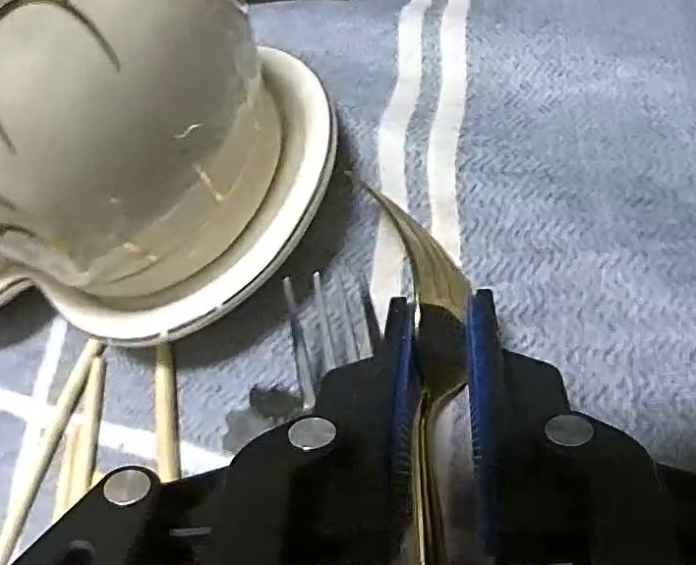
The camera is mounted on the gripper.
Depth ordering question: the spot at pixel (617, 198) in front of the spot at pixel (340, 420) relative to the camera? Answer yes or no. no
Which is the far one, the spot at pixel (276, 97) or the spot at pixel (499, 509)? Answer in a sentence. In terms of distance to the camera, between the spot at pixel (276, 97) and the spot at pixel (499, 509) the larger belongs to the spot at pixel (276, 97).
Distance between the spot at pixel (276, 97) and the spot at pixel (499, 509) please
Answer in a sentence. The vector from the spot at pixel (276, 97) to the spot at pixel (499, 509) has a length of 0.13 m.
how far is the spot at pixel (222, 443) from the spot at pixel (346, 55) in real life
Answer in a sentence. The direct distance between the spot at pixel (346, 55) and the spot at pixel (222, 443) works out to 0.13 m.
